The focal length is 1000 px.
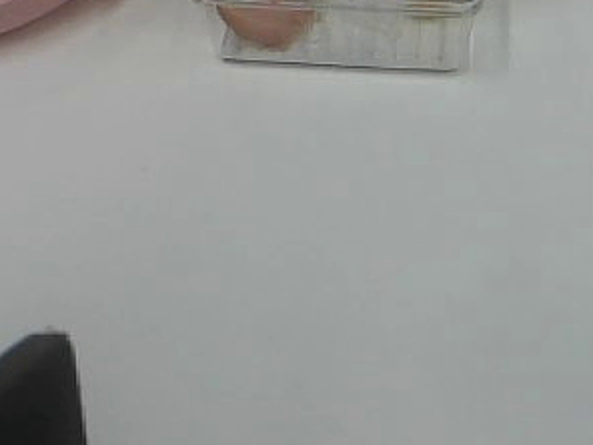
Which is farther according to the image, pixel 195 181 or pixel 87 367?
pixel 195 181

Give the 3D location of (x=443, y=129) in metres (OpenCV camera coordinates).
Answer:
(0.067, -0.042, 0.448)

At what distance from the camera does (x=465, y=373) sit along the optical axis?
1.246 feet

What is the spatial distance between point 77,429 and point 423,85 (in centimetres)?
36.4

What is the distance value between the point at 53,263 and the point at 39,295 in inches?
0.59

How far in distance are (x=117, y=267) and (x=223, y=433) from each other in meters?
0.087

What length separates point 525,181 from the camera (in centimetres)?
42.8

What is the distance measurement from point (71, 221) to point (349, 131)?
126 millimetres

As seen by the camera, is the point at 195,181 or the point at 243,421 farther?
the point at 195,181

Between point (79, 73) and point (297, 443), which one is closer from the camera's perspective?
point (297, 443)

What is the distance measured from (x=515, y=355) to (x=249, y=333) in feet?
0.338

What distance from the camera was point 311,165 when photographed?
1.451 feet

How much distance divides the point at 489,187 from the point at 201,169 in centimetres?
12.7

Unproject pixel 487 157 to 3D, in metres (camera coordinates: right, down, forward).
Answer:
(0.085, -0.029, 0.437)

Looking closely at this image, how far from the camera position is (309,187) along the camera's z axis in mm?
436

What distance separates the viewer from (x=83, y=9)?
510mm

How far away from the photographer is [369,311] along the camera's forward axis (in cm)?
39.9

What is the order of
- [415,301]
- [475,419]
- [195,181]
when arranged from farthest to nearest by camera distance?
[195,181], [415,301], [475,419]

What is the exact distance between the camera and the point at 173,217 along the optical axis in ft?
1.418

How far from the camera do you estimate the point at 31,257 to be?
0.427 metres

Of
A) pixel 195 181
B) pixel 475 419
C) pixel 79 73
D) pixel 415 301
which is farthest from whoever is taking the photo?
pixel 79 73

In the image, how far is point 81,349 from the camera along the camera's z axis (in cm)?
40.0

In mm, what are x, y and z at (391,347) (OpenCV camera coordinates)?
(37, 48, 389)
